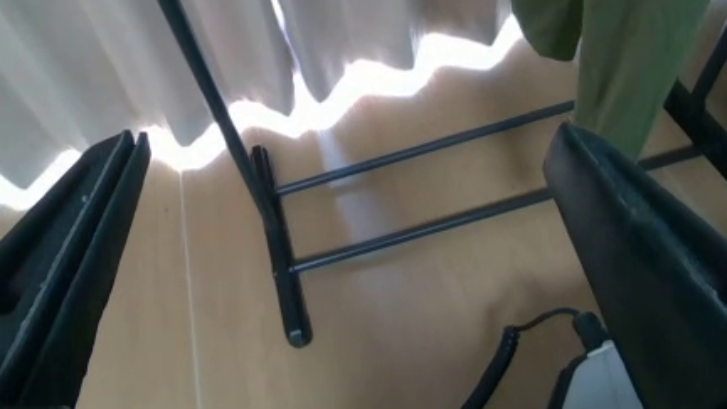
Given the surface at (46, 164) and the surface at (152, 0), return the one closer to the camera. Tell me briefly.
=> The surface at (152, 0) is in front.
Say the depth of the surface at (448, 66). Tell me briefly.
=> Maybe 42.4 inches.
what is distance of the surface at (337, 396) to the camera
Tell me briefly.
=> 31.3 inches.
